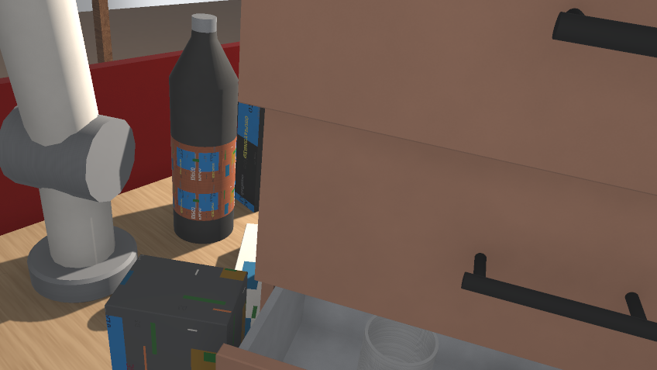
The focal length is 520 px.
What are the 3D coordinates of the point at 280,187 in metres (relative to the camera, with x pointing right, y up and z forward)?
(-0.034, -0.002, 0.378)

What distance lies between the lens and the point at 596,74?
246 millimetres

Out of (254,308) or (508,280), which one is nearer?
(508,280)

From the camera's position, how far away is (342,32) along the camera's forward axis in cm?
27.1

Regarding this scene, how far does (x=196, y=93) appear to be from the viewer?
0.645 metres

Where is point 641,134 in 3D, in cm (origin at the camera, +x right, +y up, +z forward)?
(15.1, 2.4, 25.2)

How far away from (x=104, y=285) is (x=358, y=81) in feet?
1.585

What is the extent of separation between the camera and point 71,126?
54.2cm

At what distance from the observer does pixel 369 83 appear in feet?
0.915

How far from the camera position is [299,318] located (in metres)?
0.603

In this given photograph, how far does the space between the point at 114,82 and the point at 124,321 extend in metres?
0.448

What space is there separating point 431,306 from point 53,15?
417mm

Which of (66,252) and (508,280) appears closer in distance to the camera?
(508,280)

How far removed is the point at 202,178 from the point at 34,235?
0.254 meters

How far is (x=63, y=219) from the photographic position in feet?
1.954

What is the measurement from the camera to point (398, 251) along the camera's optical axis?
0.374 metres

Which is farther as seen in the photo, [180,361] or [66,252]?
[66,252]

